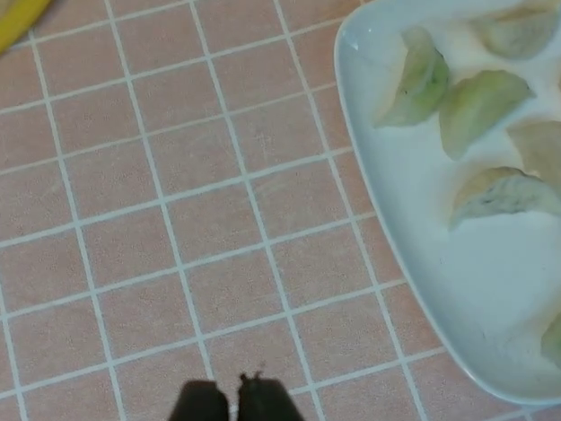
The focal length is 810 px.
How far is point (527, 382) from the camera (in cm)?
38.5
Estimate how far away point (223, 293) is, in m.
0.417
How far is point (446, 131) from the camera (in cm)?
42.8
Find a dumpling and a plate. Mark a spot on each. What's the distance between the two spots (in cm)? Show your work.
Dumpling: pixel (483, 99), depth ~ 42.3 cm
Plate: pixel (499, 271), depth ~ 40.9 cm
Offset across the image ~ 8.9 cm
Depth offset = 42.3 - 40.9 = 1.4 cm
Distance = sqrt(offset across the image**2 + depth offset**2) = sqrt(8.9**2 + 1.4**2) = 9.0 cm
